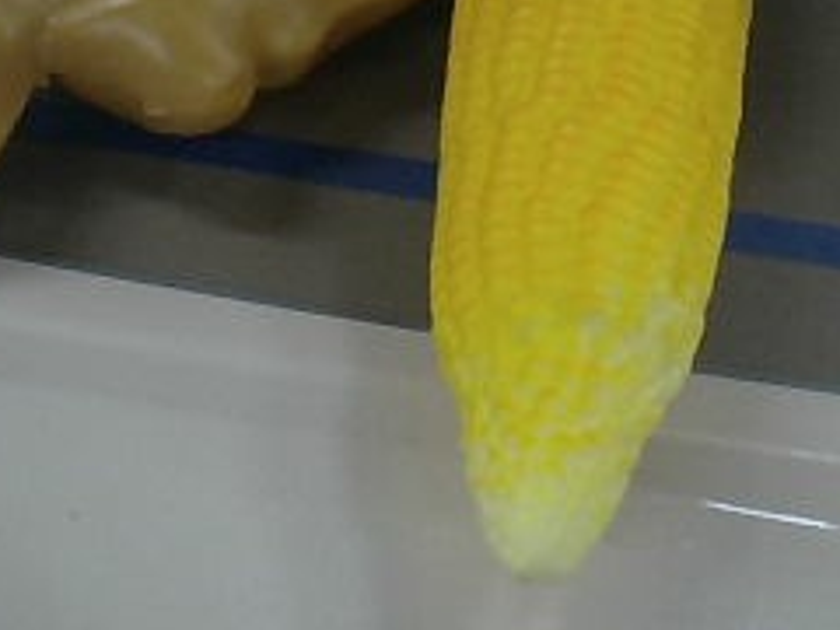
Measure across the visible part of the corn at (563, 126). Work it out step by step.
True size ≈ 4.4 cm
Edge pixels: (446, 115), (732, 143)
Apparent size = √((732 − 446)² + (143 − 115)²) = 287 px
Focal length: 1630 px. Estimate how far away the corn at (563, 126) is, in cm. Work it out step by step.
Depth = focal length × true size / apparent size = 1630 × 4.4 / 287 = 25.0 cm
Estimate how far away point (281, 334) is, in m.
0.27
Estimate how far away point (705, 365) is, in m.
0.28
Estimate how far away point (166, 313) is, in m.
0.27
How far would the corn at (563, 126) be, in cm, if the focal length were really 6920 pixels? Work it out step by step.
Depth = focal length × true size / apparent size = 6920 × 4.4 / 287 = 106.1 cm
